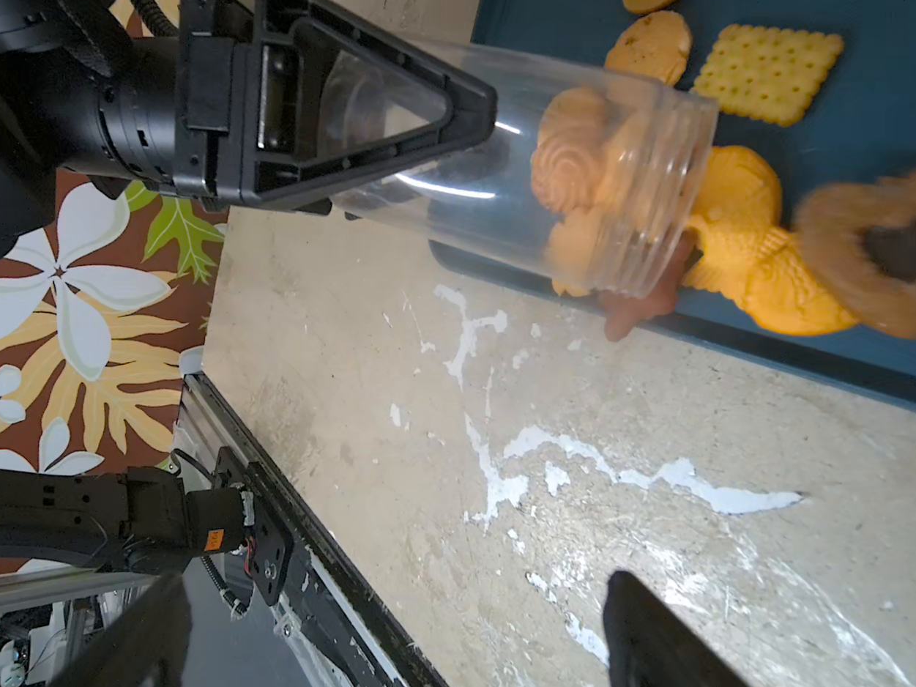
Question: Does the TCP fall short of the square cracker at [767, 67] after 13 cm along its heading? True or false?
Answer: True

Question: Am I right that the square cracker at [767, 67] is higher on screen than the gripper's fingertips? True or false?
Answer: True.

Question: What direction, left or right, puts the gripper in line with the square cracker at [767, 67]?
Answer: Confirmed: right.

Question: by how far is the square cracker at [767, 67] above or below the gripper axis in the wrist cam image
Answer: Target offset 8.4 cm up.

